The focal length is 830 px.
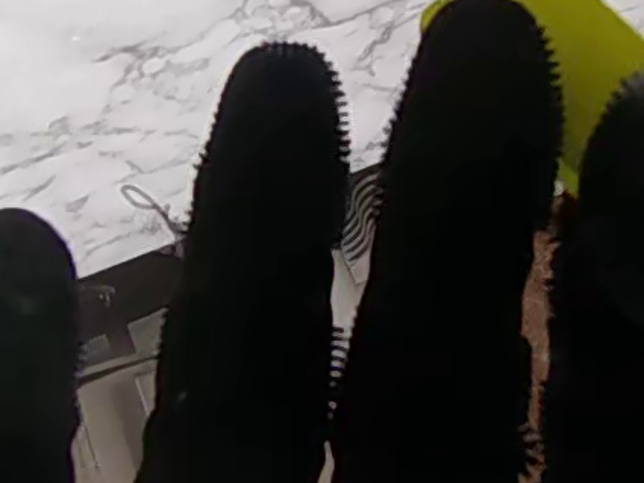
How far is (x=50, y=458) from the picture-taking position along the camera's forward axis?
0.367 feet

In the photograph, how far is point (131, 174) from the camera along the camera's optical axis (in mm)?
345

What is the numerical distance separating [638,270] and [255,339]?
0.154 feet

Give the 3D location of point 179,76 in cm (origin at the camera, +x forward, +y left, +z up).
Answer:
(26.6, 4.5, 5.3)

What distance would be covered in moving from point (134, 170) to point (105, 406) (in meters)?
0.261

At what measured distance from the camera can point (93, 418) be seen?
1.820 ft

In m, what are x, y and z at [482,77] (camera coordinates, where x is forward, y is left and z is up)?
(0.098, -0.020, 0.020)

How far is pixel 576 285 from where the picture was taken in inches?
4.70

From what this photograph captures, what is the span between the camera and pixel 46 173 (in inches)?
11.93

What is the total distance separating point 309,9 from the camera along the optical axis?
25.6 centimetres

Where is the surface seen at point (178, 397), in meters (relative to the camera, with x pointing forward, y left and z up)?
(0.101, 0.017, -0.018)

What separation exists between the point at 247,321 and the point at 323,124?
29 millimetres

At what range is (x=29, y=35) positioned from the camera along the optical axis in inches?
7.96

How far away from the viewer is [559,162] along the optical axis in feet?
0.353

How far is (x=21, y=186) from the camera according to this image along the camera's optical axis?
1.008ft
